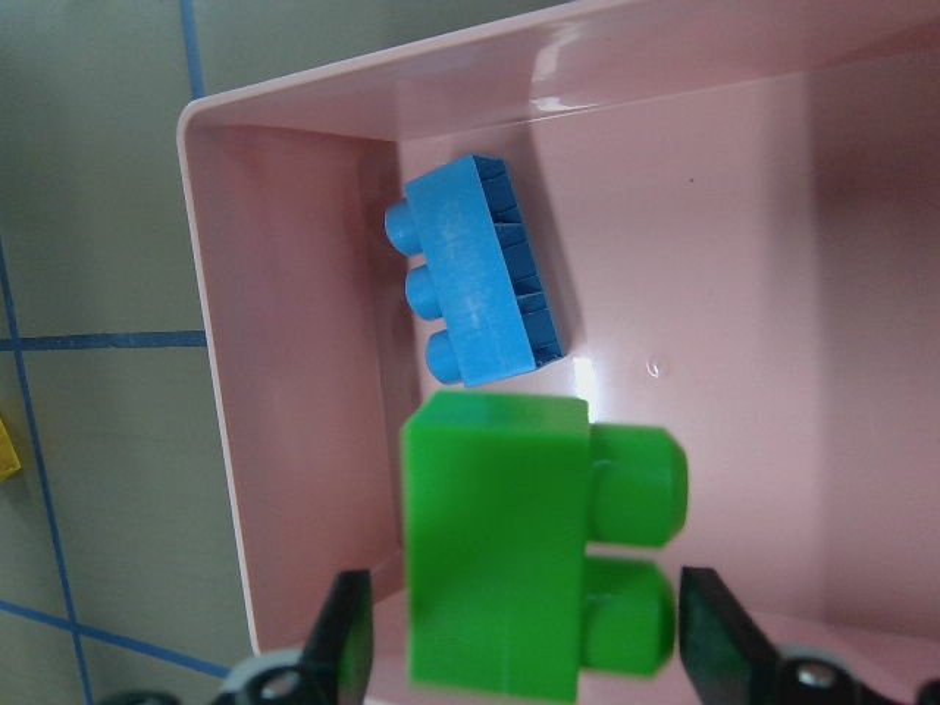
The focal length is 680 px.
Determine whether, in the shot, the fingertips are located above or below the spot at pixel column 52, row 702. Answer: above
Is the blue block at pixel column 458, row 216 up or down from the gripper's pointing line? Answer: up
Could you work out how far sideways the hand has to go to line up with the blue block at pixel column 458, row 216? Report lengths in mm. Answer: 18 millimetres left
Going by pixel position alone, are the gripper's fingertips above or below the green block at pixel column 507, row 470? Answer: below
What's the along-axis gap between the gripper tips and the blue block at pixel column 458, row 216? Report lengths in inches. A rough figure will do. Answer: 6 inches
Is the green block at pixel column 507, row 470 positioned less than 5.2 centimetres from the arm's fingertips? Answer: yes
